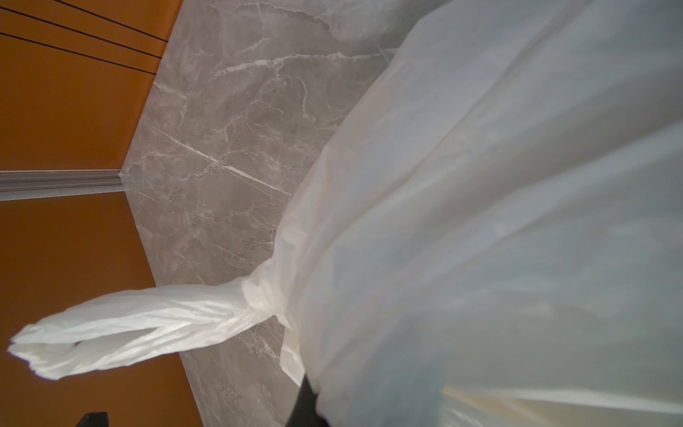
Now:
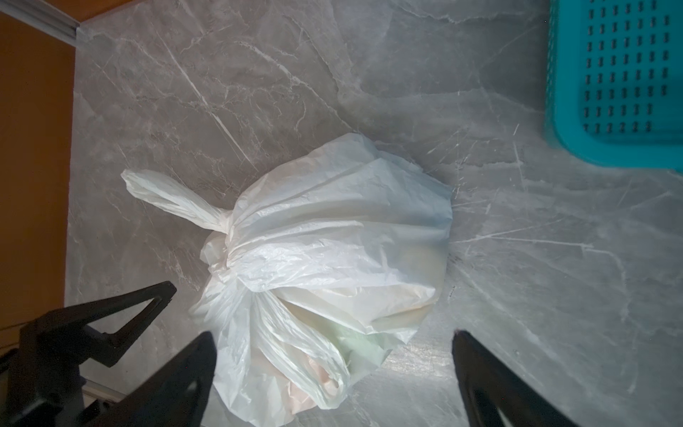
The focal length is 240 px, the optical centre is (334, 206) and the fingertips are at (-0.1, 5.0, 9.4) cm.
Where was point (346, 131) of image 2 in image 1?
[368, 63]
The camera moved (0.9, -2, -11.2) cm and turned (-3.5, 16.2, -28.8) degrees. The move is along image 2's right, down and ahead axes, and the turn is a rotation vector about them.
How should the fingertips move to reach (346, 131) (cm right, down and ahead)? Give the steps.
In image 1: (368, 63)
Lens distortion: small
Without the rotation = (368, 63) rotated by (3.5, -16.2, 28.8) degrees = (371, 67)
Disparity in y = 67 - 131 = -64 px
Pixels from centre = 67 - 206 = -139 px
Depth = (focal length * move down - pixels from centre * move ahead) / disparity = (240 * (-2) - (-139) * (-11.2)) / (-64) = (-480 - 1556.8) / (-64) = -2036.8 / (-64) = 31.8 cm
Right of the camera ~ 1.6 cm
Down from the camera ~ -9.3 cm
Offset = (right, down, depth) - fingertips = (1.6, -9.3, 31.8) - (-0.1, 5.0, 9.4) = (1.7, -14.3, 22.4) cm
Between the fingers? no
